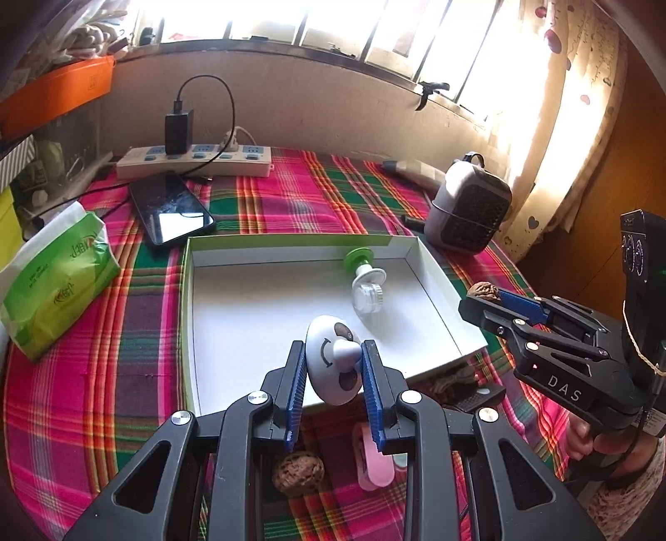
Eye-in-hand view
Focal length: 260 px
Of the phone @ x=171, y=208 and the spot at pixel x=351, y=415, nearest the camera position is the spot at pixel x=351, y=415.
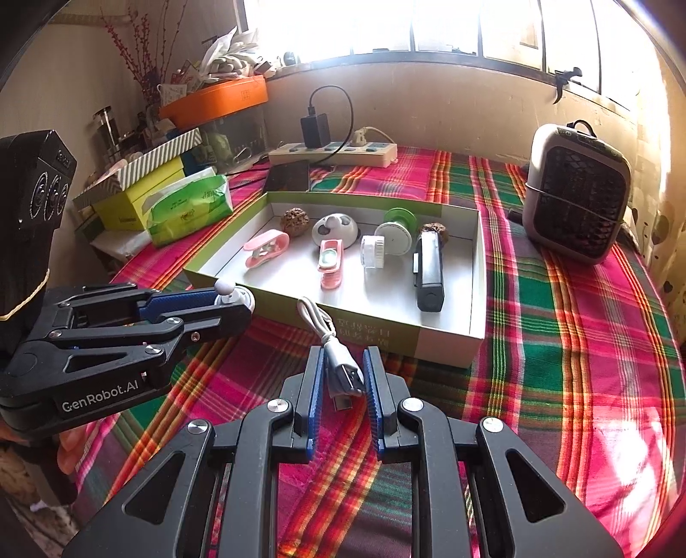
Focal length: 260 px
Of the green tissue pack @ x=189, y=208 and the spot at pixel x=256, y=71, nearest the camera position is the green tissue pack @ x=189, y=208.
